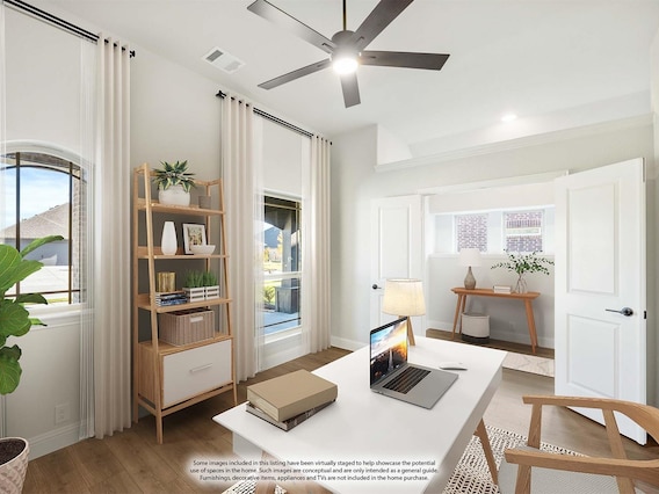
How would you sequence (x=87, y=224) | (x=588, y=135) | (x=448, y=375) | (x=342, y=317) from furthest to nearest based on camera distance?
(x=342, y=317), (x=588, y=135), (x=87, y=224), (x=448, y=375)

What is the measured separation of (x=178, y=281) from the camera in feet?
8.78

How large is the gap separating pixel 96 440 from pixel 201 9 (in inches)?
117

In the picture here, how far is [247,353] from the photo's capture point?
124 inches

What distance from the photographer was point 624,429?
2.40 metres

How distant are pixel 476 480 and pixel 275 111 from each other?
3615mm

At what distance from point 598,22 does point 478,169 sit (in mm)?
1401

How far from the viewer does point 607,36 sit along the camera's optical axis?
8.19 ft

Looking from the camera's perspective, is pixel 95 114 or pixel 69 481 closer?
pixel 69 481

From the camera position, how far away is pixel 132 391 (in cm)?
234

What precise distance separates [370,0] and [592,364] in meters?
3.09

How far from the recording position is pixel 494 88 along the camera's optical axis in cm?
330

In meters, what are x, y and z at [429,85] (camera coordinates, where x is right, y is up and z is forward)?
(0.97, 1.58, 3.20)

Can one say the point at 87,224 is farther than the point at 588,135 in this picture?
No

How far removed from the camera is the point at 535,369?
3644mm

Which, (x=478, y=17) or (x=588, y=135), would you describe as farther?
(x=588, y=135)

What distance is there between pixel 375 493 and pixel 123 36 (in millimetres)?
3125

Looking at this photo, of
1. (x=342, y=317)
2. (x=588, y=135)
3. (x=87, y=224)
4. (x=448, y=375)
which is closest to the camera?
(x=448, y=375)

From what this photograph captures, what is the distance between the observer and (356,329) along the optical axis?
4.28m

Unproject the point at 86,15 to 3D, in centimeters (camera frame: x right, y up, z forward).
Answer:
(-164, 155, 209)

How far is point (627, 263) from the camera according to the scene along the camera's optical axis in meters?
2.40

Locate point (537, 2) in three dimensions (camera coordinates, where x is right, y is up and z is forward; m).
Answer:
(1.33, 1.56, 2.14)

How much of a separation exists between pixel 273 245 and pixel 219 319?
110 centimetres
